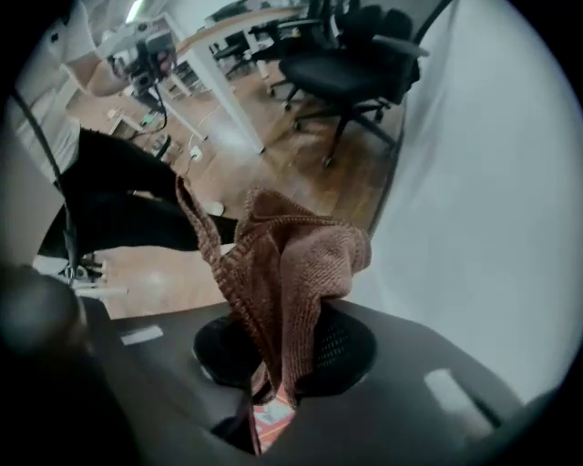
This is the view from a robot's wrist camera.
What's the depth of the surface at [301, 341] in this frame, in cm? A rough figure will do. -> 7 cm
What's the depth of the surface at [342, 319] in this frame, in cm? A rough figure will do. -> 6 cm
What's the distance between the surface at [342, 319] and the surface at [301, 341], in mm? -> 31 mm
